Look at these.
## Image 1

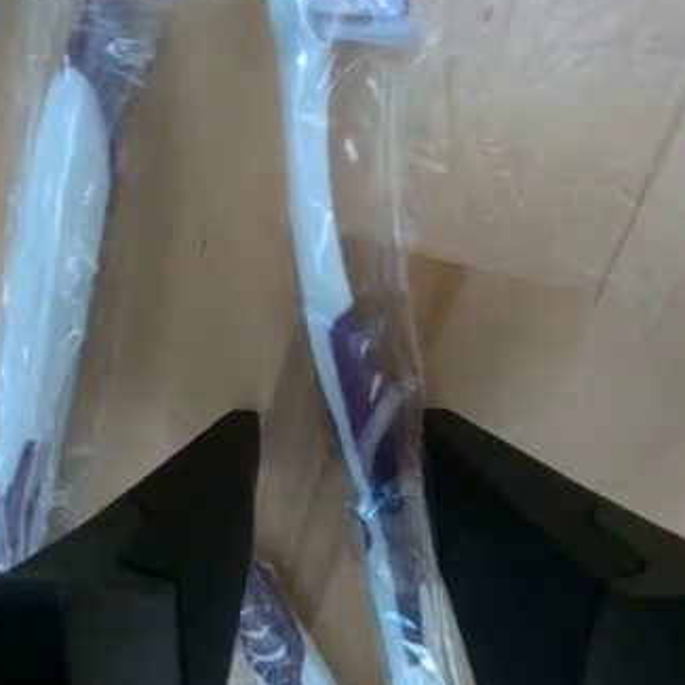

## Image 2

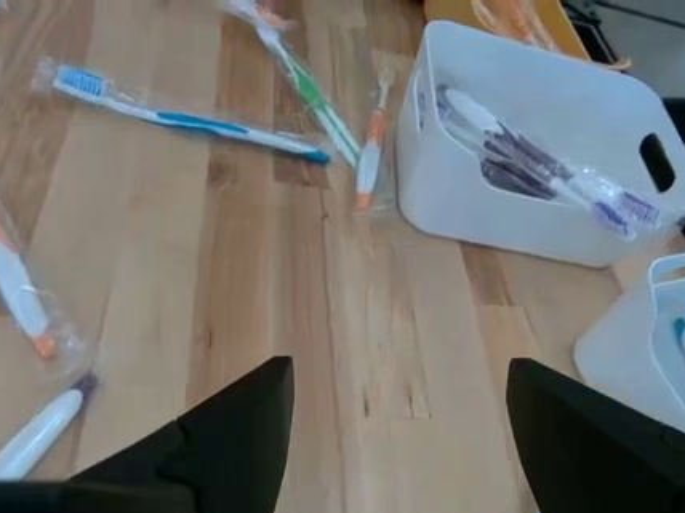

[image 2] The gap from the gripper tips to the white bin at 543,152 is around 30.6 cm.
